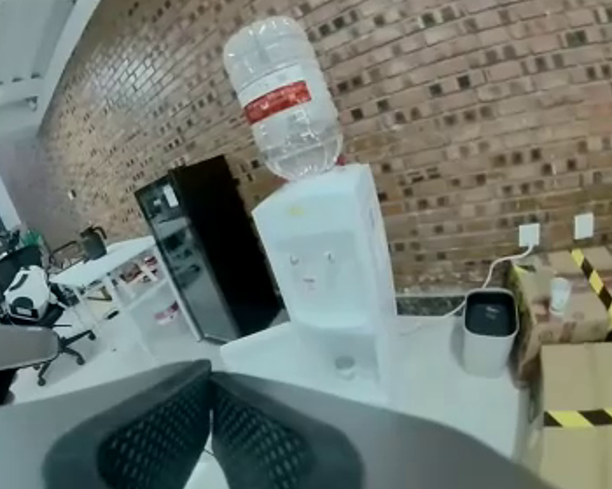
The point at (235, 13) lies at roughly 0.90 m from the camera.
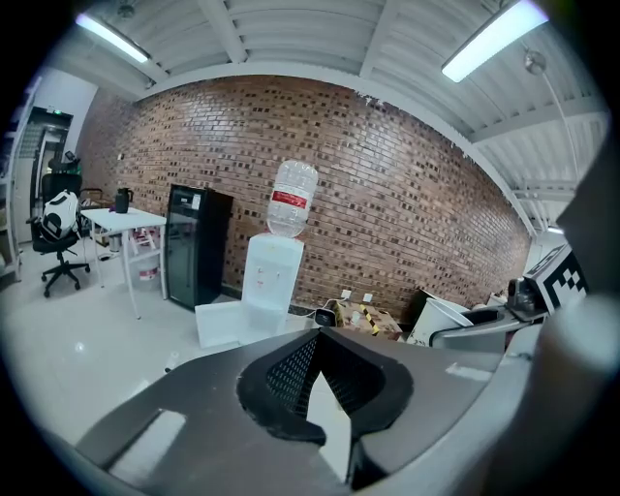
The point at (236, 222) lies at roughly 1.25 m from the camera.
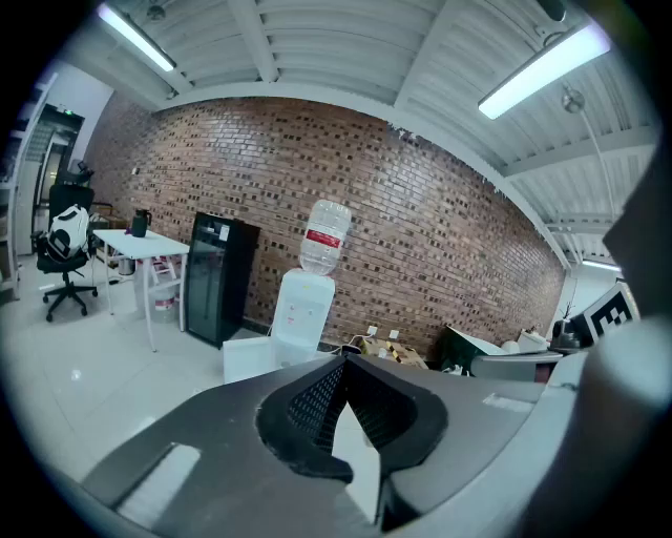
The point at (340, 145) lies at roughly 1.19 m from the camera.
